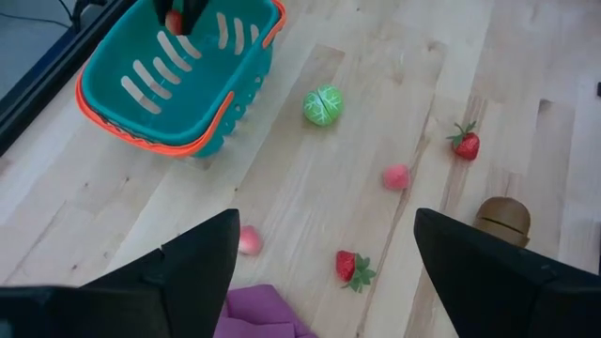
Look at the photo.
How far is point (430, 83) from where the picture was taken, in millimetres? Estimated at 434 mm.
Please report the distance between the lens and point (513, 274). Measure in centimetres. Estimated at 6 cm.
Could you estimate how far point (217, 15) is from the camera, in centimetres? About 42 cm from the camera.
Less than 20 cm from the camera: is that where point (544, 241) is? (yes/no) No
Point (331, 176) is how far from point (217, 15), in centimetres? Straight line: 28 cm.
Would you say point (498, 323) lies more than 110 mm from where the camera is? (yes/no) No
